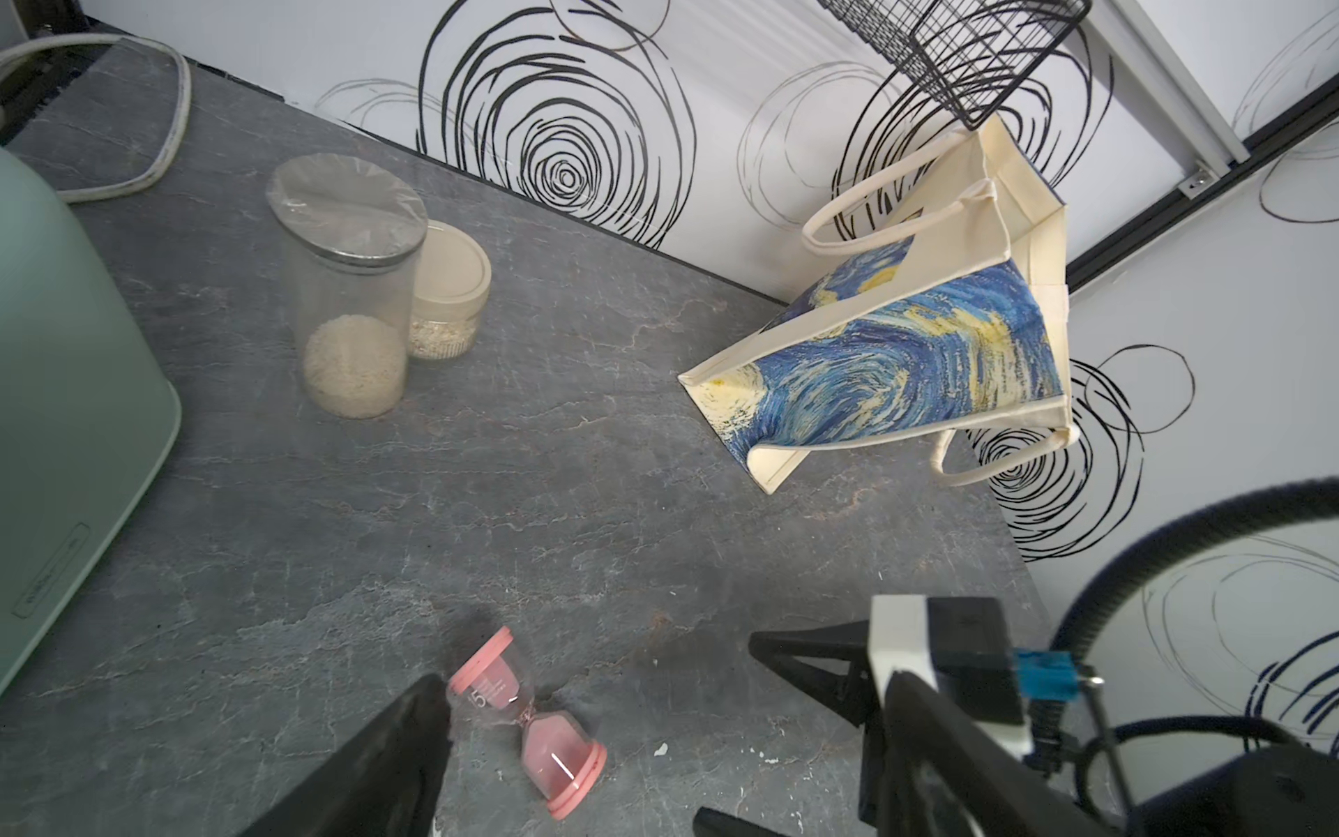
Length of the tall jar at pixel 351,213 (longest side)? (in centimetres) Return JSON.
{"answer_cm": 16.0}
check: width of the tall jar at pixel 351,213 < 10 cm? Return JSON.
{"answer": true}
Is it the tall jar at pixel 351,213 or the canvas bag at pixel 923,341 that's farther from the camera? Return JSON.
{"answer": "canvas bag"}
